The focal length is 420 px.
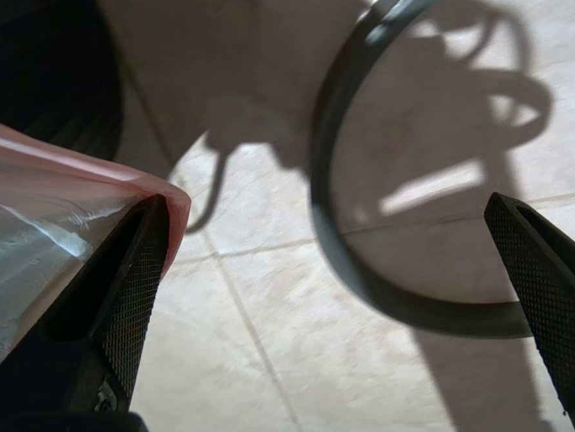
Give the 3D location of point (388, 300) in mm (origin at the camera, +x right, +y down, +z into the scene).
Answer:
(73, 61, 299)

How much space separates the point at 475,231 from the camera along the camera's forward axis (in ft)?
0.859

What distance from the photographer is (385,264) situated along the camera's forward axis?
28.4 centimetres

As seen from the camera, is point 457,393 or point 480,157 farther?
point 457,393

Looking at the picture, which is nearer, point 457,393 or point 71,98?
point 71,98

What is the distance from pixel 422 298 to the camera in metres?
0.299

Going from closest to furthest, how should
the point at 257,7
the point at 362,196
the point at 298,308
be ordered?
the point at 257,7 → the point at 362,196 → the point at 298,308

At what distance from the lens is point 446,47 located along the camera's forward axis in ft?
0.650

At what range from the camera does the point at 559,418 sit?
15.33 inches

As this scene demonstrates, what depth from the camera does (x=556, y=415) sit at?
38.6cm

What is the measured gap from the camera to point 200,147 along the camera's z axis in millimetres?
246

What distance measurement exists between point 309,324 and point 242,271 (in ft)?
0.236

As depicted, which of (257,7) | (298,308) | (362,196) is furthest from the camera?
(298,308)

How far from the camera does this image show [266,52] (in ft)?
0.683

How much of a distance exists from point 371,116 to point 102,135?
151mm

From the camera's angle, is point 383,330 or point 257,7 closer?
point 257,7

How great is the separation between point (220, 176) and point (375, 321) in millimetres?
163

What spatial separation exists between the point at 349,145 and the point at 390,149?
0.023 m

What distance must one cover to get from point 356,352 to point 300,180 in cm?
16.8

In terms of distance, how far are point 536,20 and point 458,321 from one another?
20.3cm

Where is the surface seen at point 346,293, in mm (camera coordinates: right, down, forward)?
(43, 57, 304)

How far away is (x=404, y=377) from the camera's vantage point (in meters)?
0.360

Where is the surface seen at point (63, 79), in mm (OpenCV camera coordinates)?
(-116, -70, 219)
